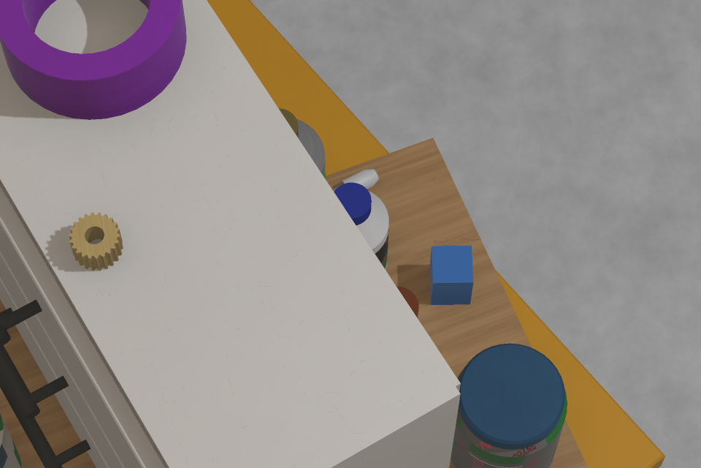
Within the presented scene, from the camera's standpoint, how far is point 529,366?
144.5 centimetres

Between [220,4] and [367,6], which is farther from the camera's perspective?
[367,6]

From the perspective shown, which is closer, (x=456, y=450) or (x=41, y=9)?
(x=41, y=9)

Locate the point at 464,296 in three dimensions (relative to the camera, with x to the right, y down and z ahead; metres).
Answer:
(0.089, 0.049, 1.571)

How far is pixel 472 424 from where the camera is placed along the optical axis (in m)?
1.427

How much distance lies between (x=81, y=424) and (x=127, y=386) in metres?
0.306

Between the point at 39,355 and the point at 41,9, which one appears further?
the point at 39,355

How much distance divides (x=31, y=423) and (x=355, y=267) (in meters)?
0.403

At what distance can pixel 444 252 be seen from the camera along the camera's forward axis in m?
1.557

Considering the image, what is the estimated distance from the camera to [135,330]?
114.3 cm

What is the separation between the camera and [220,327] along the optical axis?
1.143 m

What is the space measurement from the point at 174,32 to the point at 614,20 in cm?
161.5

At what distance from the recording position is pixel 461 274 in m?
1.549

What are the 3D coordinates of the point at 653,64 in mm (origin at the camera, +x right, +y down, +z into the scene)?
(408, -228, 2686)

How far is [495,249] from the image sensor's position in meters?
2.570

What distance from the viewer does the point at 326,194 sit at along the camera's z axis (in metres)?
1.179

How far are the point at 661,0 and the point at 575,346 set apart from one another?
0.527m

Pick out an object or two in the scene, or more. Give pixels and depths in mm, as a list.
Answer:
- jar [509,409]: 1431 mm
